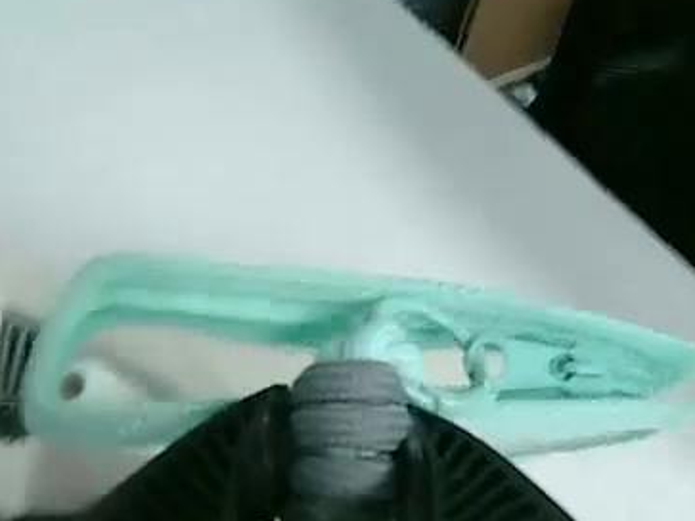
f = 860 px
depth at the point at (347,460) - 5.1 inches
depth to the point at (179,382) - 13.6 inches
depth order the point at (441,462) vs the point at (22,121) - farther - the point at (22,121)
the point at (226,173) distance to camera - 16.7 inches
the point at (307,437) z-depth - 5.2 inches
the point at (295,464) depth - 5.2 inches
